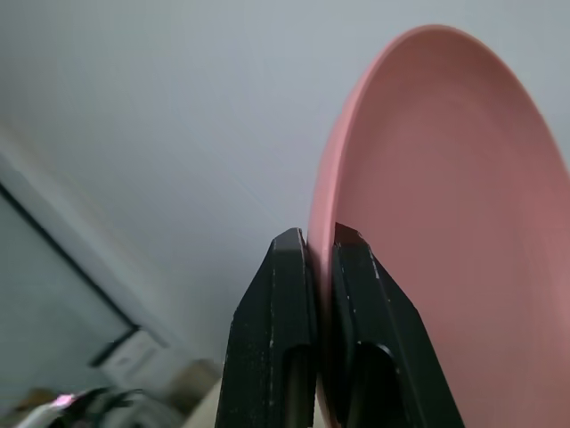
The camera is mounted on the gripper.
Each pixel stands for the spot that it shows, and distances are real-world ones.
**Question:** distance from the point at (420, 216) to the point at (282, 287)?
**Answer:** About 8.7 centimetres, straight-line.

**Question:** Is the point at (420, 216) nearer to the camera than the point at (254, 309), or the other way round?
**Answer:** That's the point at (254, 309).

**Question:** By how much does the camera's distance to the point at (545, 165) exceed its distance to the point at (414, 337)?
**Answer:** 12.6 centimetres behind.

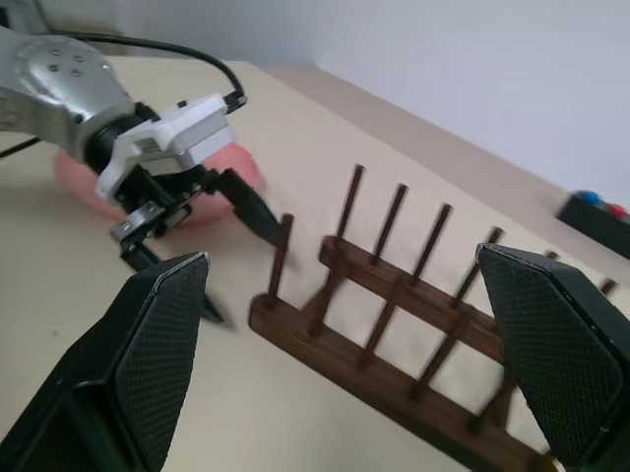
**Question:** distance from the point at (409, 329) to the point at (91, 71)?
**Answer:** About 28.0 centimetres, straight-line.

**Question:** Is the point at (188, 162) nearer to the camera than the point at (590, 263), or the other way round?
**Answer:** That's the point at (188, 162).

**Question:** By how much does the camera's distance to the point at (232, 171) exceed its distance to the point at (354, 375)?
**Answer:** 4.8 centimetres behind.

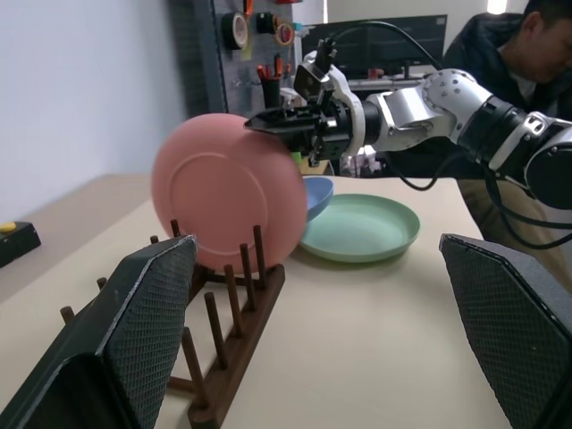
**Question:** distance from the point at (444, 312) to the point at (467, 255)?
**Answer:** About 29.8 centimetres, straight-line.

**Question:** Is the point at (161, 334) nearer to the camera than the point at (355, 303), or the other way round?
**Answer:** That's the point at (161, 334).

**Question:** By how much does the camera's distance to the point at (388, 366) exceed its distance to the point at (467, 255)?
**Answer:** 20.8 centimetres behind.

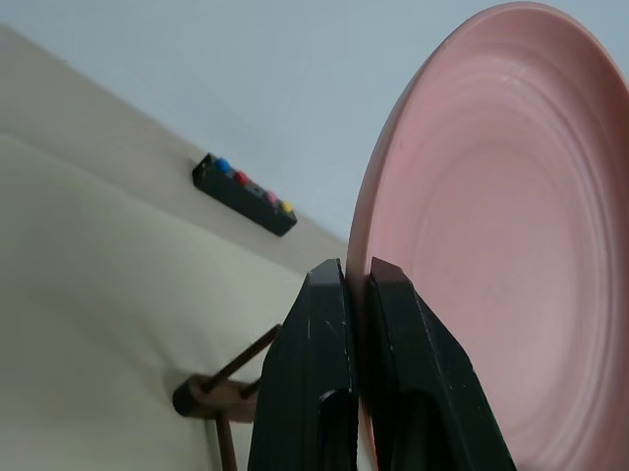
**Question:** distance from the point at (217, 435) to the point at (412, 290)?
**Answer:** About 24.1 centimetres, straight-line.

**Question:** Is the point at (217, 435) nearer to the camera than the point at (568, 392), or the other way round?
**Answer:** That's the point at (568, 392).

